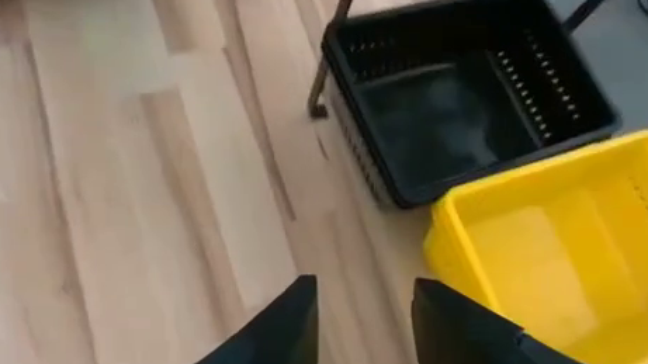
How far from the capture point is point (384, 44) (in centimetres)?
31.8

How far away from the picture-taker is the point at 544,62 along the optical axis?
0.338m

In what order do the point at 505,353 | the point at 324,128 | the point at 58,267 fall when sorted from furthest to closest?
the point at 324,128
the point at 58,267
the point at 505,353

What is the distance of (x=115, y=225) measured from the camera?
30.7cm

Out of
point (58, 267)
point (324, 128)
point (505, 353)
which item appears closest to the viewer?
point (505, 353)

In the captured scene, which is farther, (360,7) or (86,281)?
(360,7)

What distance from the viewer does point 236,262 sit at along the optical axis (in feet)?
1.027

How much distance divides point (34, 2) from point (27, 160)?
136 millimetres

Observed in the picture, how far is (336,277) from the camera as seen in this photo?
0.323m

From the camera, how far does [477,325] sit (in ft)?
0.247

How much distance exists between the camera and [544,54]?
13.20 inches

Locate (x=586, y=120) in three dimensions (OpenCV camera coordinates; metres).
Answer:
(0.183, -0.043, 0.317)

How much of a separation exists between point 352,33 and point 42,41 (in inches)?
9.36

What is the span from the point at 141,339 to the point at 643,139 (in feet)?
1.116

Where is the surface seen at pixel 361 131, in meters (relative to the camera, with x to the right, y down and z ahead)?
(0.022, -0.028, 0.262)

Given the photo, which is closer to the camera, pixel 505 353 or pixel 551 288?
pixel 505 353

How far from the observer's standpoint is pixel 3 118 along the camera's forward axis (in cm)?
32.1

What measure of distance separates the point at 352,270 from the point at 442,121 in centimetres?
13.8

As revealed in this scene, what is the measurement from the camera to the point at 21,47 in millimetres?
344

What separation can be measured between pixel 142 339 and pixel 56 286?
6.5 centimetres

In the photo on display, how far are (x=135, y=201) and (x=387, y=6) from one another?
0.282 m

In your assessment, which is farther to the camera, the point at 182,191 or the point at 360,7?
the point at 360,7

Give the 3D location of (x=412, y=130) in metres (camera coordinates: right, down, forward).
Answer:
(0.069, -0.040, 0.355)
